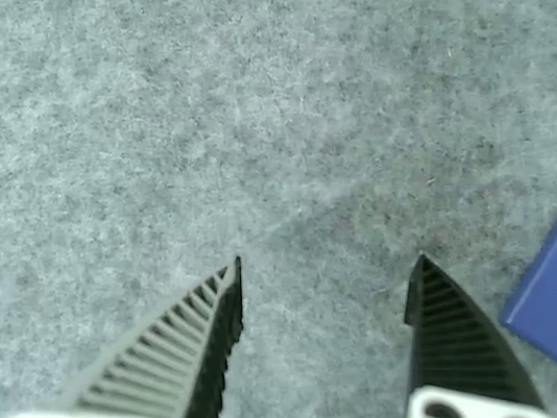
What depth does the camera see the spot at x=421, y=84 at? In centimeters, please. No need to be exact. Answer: 15 centimetres
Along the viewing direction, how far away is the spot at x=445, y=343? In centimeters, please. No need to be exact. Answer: 10 centimetres
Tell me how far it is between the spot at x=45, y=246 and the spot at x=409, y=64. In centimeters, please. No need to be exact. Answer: 13 centimetres
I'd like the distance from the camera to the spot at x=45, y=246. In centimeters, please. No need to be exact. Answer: 15 centimetres
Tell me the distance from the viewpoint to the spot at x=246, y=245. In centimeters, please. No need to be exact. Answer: 15 centimetres
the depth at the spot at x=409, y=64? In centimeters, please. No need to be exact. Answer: 15 centimetres
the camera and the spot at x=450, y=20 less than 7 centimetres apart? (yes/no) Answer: no
